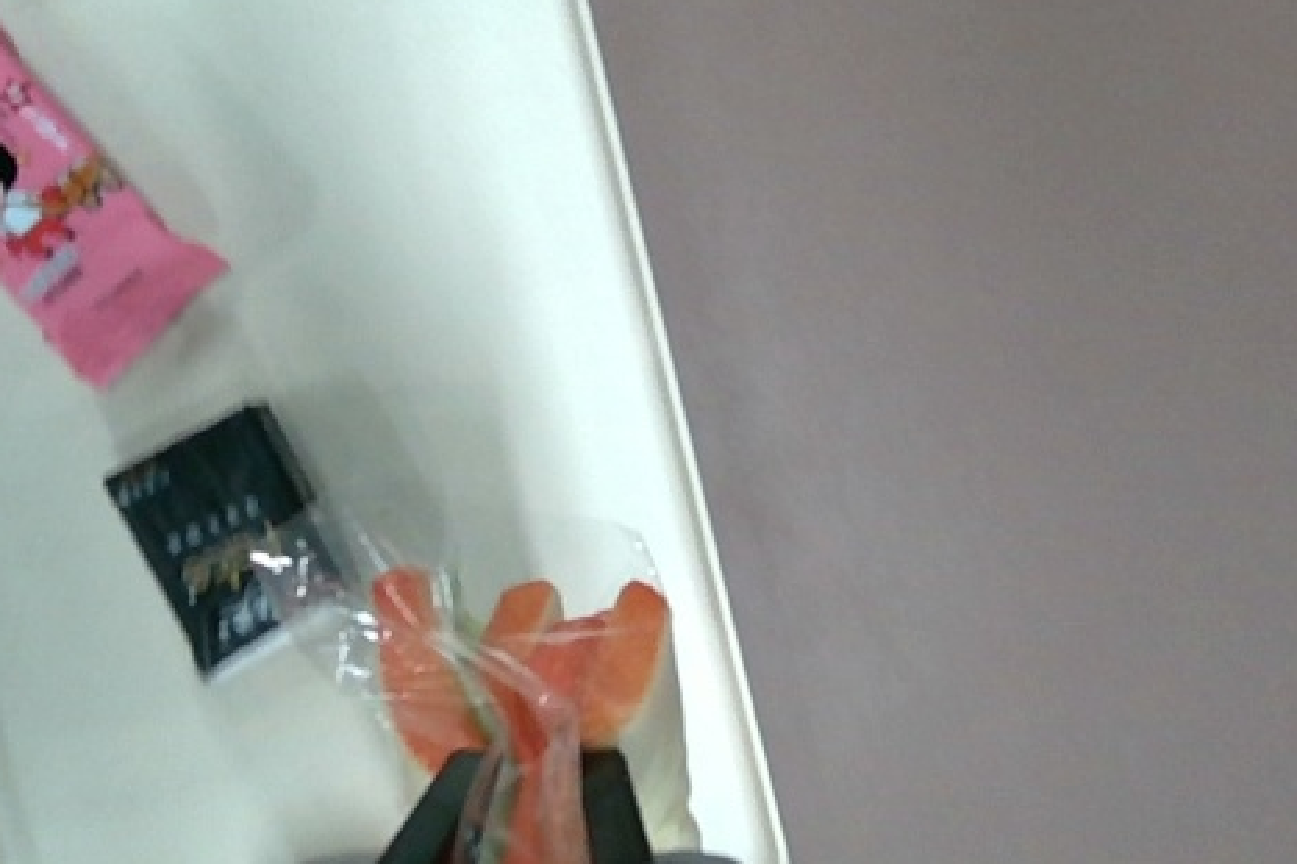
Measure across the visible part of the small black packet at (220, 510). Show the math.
True span ≈ 6.4 cm
Edge pixels: (183, 437), (276, 620)
Span in the image = √((276 − 183)² + (620 − 437)²) = 205 px
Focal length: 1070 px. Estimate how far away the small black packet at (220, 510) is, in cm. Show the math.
Depth = focal length × true span ÷ span in the image = 1070 × 6.4 ÷ 205 = 33.4 cm
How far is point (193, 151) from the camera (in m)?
0.350
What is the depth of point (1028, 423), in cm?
36.6
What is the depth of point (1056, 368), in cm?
36.5
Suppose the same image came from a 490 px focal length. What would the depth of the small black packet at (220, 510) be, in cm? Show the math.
Depth = focal length × true span ÷ span in the image = 490 × 6.4 ÷ 205 = 15.3 cm
